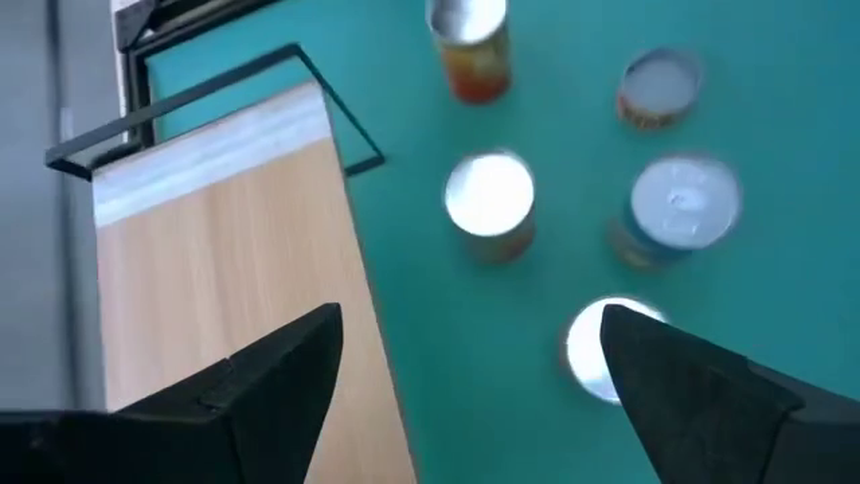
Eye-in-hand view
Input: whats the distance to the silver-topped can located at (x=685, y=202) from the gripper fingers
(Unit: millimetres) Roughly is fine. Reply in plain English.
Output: About 242 mm straight-line.
